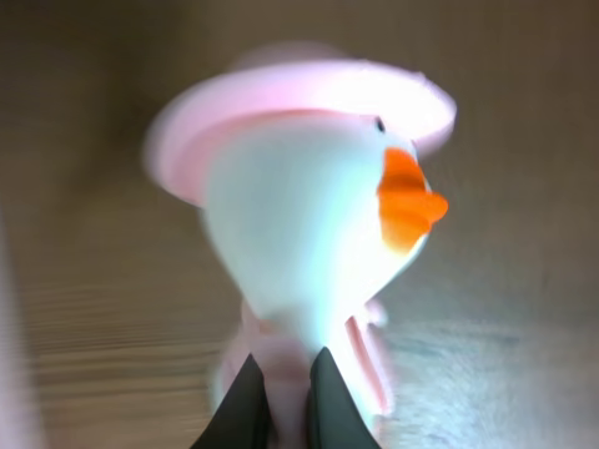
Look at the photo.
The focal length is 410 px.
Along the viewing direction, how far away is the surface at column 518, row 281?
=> 26.1 cm
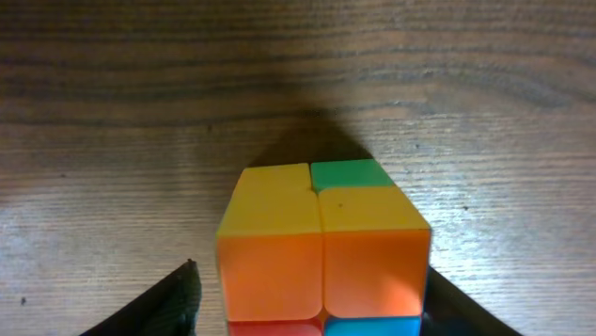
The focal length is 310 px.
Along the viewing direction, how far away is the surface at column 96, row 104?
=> 10.9 cm
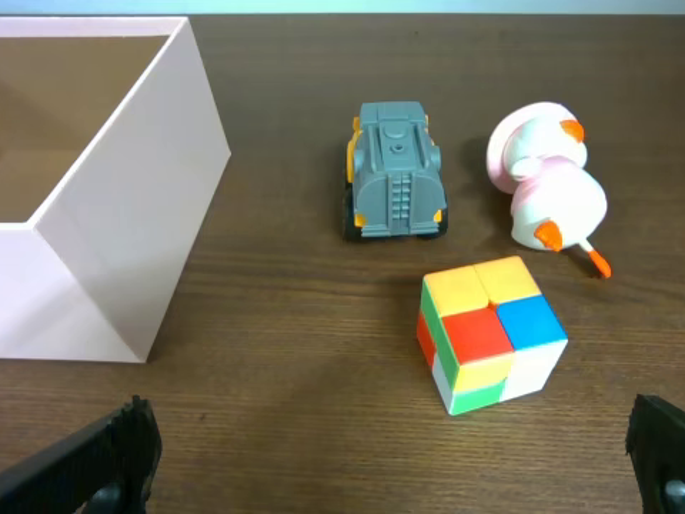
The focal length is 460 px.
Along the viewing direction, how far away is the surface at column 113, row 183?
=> 21.9 cm
